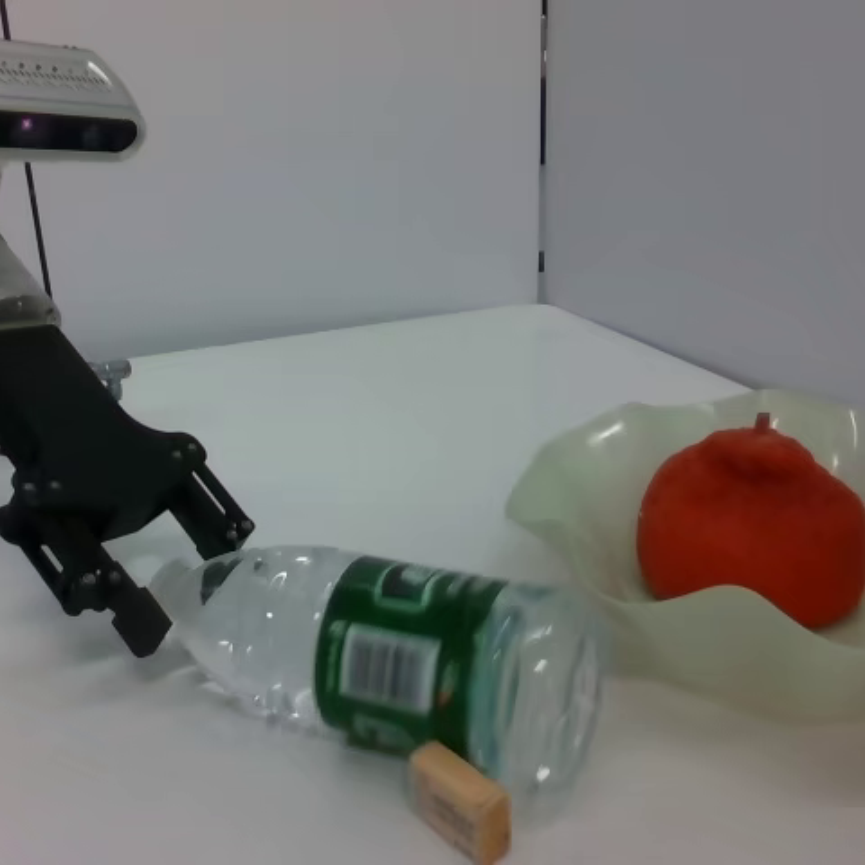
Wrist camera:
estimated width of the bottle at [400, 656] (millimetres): 62
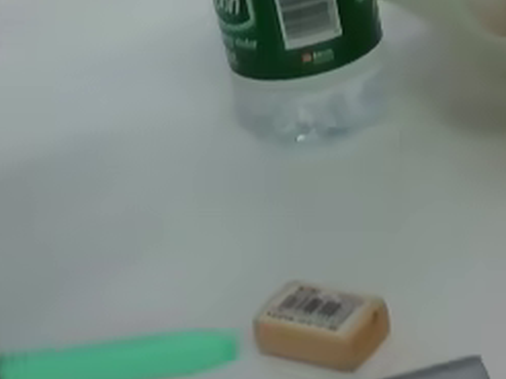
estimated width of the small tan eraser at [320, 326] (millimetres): 22
